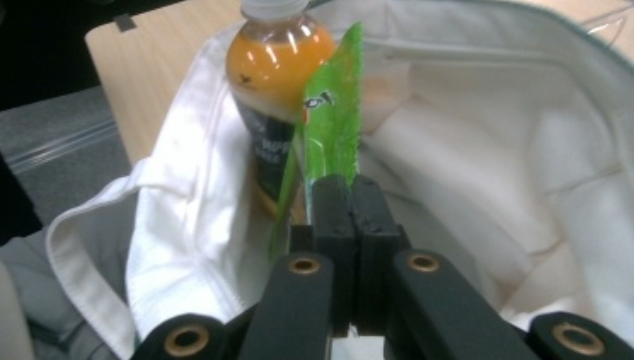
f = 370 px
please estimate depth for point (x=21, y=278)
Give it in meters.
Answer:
About 0.267 meters
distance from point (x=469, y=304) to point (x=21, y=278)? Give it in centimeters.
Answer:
About 32.3 centimeters
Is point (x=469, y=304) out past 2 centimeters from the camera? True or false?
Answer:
True
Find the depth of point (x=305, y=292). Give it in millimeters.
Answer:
About 63 millimeters
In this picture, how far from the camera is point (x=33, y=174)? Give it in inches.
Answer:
About 45.3 inches
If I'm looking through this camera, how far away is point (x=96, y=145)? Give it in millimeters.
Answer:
About 1235 millimeters
